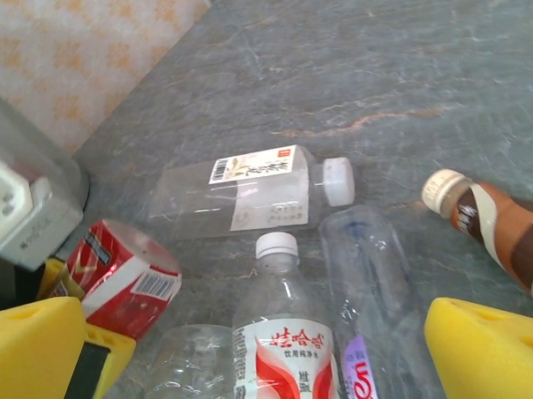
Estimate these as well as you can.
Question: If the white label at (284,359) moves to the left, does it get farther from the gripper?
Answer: nope

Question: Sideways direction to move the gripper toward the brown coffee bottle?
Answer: right

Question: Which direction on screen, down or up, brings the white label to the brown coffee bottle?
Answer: up

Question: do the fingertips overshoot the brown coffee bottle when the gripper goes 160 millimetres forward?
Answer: yep

